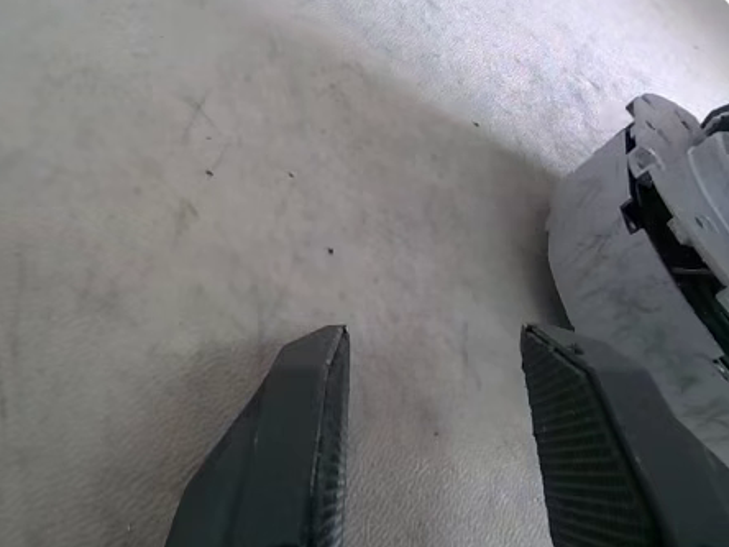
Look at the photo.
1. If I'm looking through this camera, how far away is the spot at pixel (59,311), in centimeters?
approx. 8.6 centimeters
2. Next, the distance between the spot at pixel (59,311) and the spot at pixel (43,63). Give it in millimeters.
approx. 46 millimeters
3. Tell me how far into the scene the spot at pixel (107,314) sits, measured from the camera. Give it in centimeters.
approx. 8.9 centimeters
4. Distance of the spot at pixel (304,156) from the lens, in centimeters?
approx. 12.9 centimeters
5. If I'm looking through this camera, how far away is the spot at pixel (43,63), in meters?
approx. 0.106 meters
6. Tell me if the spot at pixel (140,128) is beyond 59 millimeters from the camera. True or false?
true
